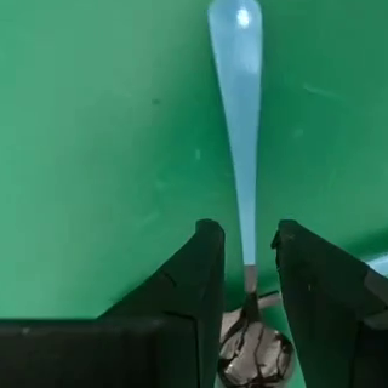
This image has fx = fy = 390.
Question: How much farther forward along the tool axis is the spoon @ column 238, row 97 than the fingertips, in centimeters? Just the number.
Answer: 3.5

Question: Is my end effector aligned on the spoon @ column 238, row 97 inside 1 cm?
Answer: Nope.

